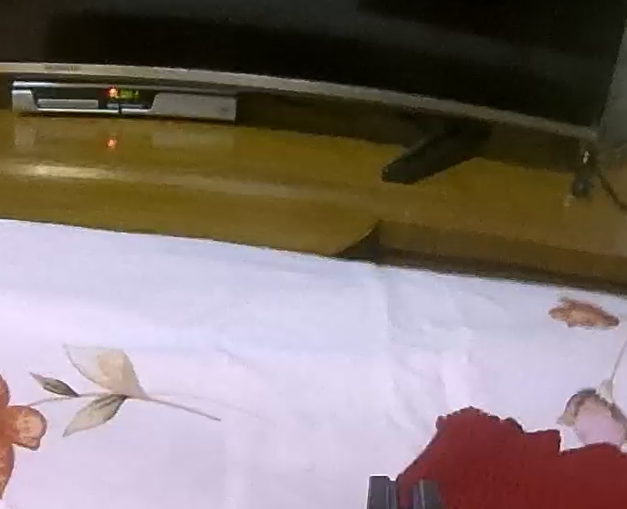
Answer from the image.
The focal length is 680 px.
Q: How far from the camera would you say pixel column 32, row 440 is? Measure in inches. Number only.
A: 7.5
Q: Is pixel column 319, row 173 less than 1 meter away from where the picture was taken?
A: Yes
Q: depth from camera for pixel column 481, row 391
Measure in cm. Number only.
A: 23.8
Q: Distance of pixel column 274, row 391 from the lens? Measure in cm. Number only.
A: 22.5
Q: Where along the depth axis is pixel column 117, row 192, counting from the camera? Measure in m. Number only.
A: 0.631
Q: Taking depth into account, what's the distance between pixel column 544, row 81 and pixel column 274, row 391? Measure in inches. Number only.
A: 22.6
